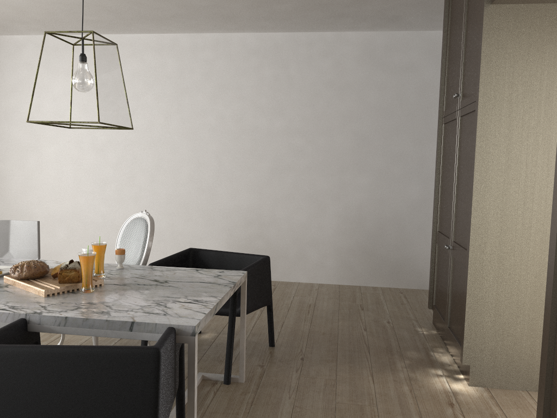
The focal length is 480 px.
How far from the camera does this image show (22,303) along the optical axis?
5.94 feet

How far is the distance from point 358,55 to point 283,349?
9.23 feet

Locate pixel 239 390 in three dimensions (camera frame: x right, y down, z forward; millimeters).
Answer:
(-194, 906, 2408)

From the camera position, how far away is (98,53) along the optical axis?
192 cm

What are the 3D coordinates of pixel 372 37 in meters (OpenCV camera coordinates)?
(0.86, -1.57, 4.42)

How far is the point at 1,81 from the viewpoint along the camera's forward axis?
4948 mm

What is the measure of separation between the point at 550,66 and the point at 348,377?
1.87m

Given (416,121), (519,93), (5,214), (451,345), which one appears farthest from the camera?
(5,214)

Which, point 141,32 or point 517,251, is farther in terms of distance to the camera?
point 141,32

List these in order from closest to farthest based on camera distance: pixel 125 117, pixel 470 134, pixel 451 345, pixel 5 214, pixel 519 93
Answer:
pixel 125 117
pixel 519 93
pixel 470 134
pixel 451 345
pixel 5 214

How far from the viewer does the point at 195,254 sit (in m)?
3.03

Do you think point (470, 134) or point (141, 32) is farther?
point (141, 32)

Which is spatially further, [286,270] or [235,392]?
[286,270]

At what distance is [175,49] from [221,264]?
2.63m

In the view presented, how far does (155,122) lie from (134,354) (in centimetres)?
371

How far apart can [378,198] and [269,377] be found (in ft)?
7.92

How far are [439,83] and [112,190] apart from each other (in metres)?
3.32

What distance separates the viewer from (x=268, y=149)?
4.64 meters

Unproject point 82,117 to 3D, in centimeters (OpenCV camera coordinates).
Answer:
(-197, -92, 486)

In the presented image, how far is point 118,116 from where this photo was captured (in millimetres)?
2033

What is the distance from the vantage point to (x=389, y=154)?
4.49 m

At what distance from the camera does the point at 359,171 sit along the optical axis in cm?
454

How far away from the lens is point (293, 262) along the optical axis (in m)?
4.70
